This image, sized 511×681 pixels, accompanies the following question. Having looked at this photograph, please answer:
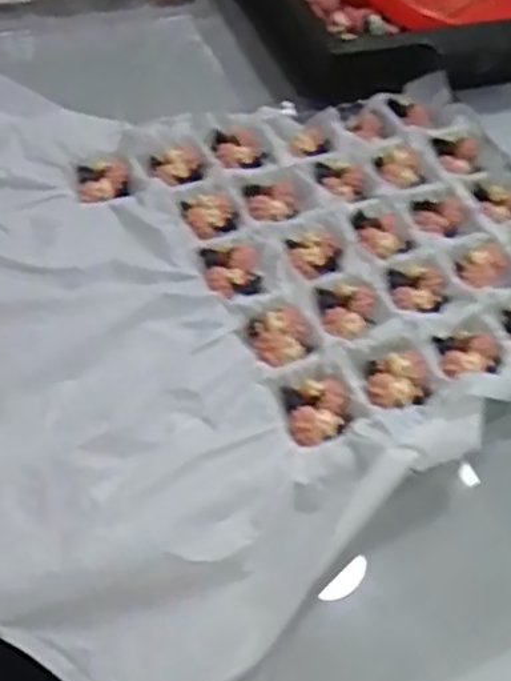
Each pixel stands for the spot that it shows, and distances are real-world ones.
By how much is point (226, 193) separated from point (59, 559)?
0.244 metres

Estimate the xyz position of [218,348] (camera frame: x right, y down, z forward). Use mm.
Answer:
(-19, 4, 390)

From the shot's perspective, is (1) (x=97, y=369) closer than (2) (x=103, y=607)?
No

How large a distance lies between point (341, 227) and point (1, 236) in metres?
0.191

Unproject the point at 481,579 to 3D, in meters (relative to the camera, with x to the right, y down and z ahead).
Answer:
(0.104, 0.110, 0.357)

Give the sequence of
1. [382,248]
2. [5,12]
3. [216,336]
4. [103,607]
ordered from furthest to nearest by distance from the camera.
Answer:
[5,12], [382,248], [216,336], [103,607]

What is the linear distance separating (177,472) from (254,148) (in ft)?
0.784

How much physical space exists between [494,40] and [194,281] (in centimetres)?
31.3

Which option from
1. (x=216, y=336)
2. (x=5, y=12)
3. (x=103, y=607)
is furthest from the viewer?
(x=5, y=12)

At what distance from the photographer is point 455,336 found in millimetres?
417

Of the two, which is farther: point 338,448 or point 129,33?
point 129,33

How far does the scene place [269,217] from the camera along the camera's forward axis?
1.505 feet

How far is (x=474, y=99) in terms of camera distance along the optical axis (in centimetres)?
60.4

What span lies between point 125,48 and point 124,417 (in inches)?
15.59

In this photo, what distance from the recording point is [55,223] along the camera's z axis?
43.5 centimetres

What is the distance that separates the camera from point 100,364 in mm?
370

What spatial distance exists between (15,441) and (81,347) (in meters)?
0.057

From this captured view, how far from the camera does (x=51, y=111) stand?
1.541ft

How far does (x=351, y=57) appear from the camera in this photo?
1.713 ft

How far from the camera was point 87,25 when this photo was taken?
24.67 inches

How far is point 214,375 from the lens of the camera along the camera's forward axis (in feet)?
1.247

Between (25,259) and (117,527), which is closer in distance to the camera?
(117,527)

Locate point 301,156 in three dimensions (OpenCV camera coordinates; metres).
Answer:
(0.030, -0.118, 0.499)
